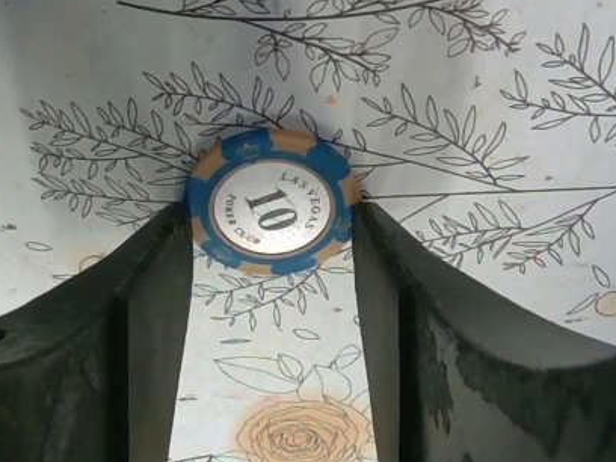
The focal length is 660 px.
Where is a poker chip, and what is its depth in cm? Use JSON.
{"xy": [272, 190], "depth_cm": 14.3}
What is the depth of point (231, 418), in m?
0.192
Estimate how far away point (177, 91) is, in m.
0.133
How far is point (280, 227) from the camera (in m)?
0.147
